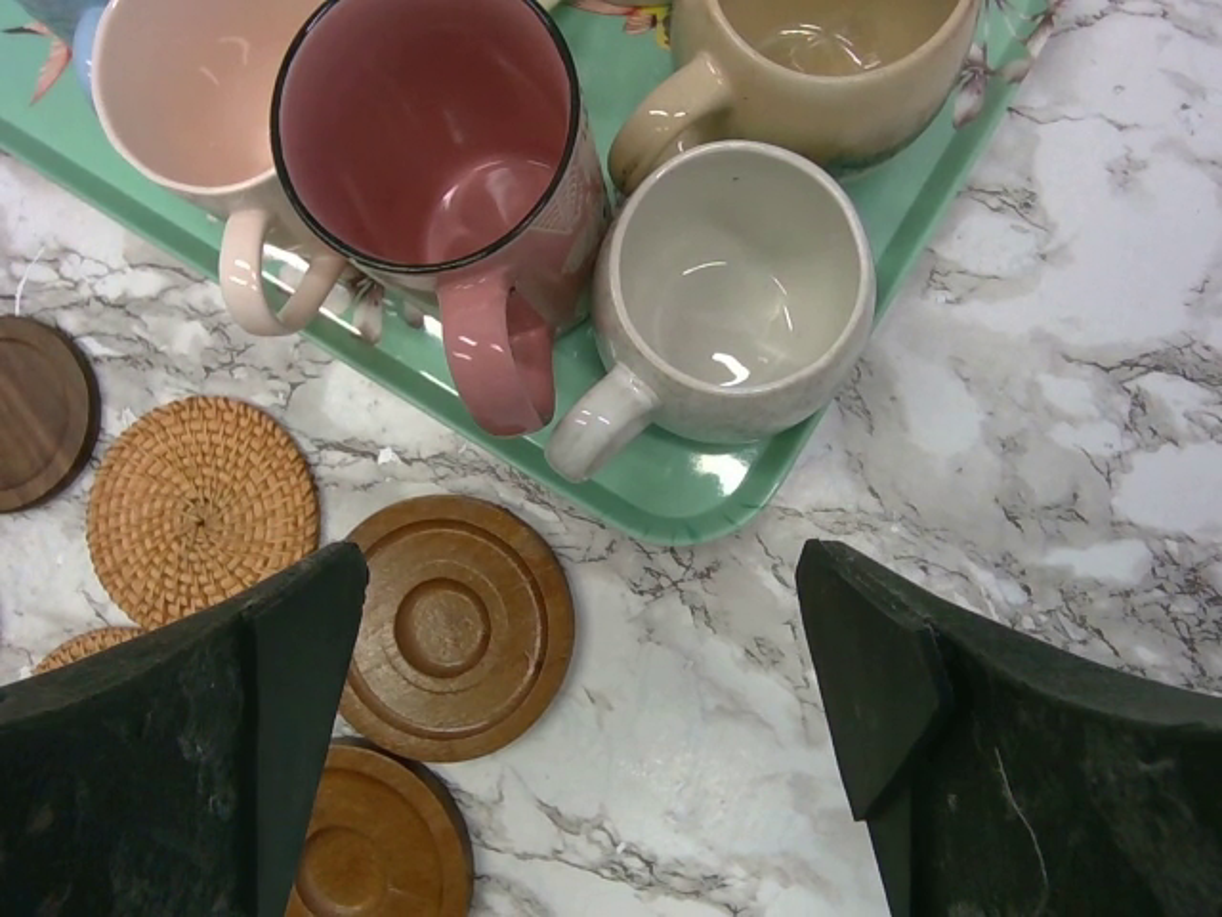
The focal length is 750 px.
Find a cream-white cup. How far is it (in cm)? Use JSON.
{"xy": [736, 287], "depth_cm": 30.4}
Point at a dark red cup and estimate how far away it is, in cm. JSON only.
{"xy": [430, 134], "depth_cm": 26.6}
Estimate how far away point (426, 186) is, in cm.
28.9
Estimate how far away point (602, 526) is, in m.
0.314
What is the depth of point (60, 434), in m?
0.333
